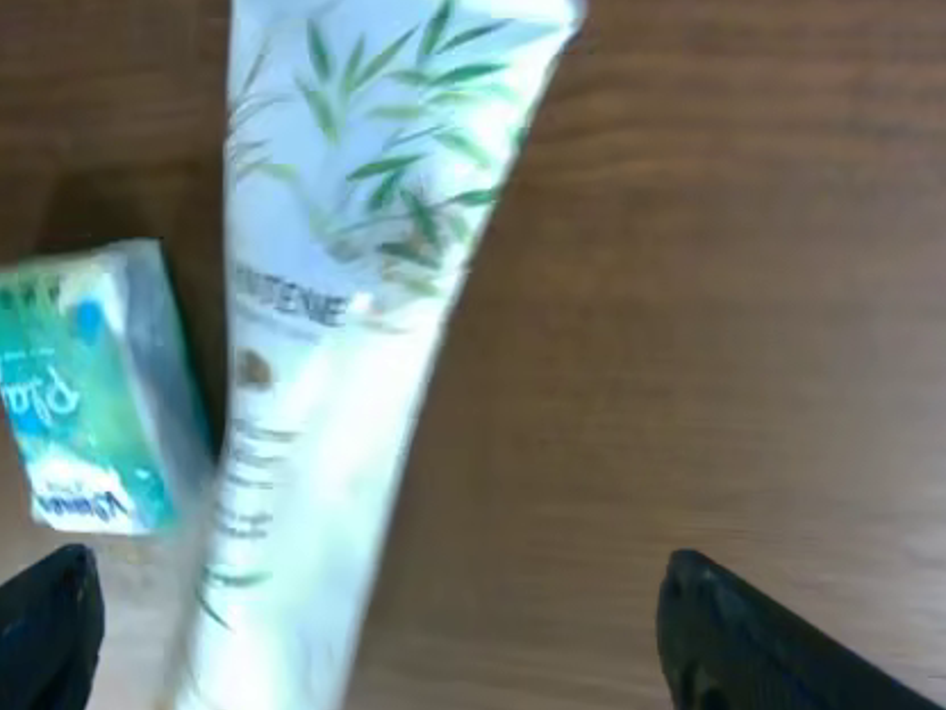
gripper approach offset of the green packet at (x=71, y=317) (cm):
8.6
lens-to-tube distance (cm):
13.6
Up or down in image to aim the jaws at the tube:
up
